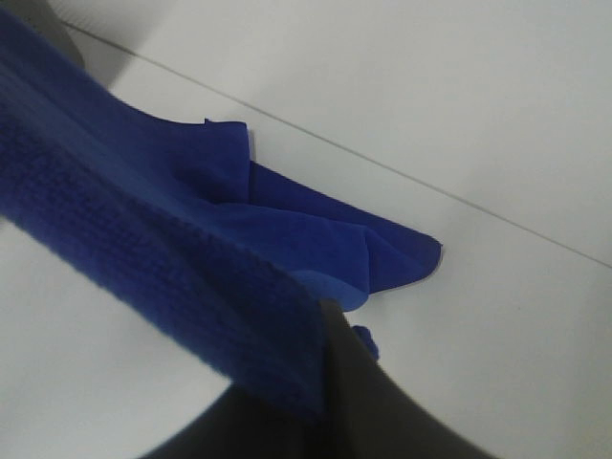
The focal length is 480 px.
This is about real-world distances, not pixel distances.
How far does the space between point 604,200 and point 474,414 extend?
0.27 meters

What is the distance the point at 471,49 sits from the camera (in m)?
0.59

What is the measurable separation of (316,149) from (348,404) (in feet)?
1.62

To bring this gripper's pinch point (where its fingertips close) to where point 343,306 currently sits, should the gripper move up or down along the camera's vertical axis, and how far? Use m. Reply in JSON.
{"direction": "down", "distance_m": 0.063}

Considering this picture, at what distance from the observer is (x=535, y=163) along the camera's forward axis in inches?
21.22

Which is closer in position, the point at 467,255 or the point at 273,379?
the point at 273,379

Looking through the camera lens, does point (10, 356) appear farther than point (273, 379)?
Yes

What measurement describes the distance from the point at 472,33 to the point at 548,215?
0.25 metres

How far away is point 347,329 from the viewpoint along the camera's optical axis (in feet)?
0.33

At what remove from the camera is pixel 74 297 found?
50.9 centimetres

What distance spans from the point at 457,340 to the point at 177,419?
285mm

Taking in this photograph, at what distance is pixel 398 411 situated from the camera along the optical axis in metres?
0.07

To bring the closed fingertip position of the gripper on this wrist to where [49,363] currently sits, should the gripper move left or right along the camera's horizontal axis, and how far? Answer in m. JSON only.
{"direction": "left", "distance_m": 0.259}

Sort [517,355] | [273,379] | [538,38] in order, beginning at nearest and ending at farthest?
1. [273,379]
2. [517,355]
3. [538,38]

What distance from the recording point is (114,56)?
2.021 feet

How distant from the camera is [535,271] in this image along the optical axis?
50.0 centimetres

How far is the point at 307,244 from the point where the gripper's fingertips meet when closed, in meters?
0.38

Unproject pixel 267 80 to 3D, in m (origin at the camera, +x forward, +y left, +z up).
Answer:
(0.594, 0.048, 0.164)

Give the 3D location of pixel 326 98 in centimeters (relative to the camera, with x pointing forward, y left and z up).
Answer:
(58.2, -2.5, 14.0)

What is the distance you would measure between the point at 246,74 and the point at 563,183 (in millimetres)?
390

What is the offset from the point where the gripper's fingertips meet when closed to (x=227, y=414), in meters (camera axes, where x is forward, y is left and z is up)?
(-0.050, 0.012, 0.002)

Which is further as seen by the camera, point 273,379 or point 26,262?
point 26,262

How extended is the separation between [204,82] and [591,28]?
484 millimetres

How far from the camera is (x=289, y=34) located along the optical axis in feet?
2.02

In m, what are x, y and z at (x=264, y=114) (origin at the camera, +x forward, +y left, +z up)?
(0.580, 0.051, 0.120)

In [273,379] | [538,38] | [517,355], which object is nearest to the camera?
[273,379]

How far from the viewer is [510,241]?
51.1cm
